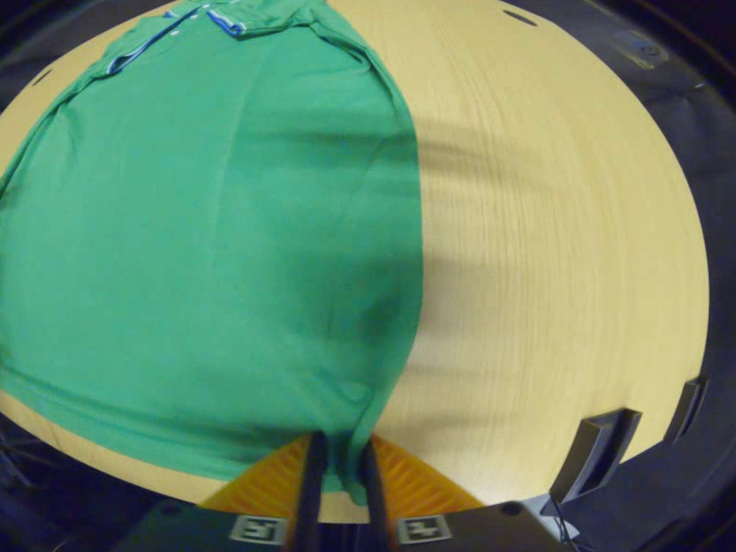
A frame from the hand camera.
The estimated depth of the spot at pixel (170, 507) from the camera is 4.8 centimetres.
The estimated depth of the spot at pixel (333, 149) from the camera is 13.7 centimetres.
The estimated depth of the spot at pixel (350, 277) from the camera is 13.2 centimetres.
